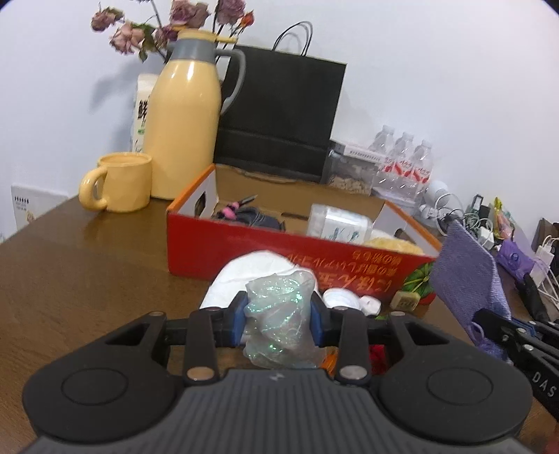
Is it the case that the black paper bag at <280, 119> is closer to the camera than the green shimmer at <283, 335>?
no
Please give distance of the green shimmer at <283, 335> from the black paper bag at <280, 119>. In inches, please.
19.4
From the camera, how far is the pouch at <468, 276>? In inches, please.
6.6
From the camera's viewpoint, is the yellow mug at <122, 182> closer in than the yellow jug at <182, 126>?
yes
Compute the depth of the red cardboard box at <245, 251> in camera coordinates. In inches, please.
9.5
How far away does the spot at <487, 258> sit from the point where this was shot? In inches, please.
5.9
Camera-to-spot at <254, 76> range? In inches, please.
19.2
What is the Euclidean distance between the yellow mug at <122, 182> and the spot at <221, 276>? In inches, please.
9.8
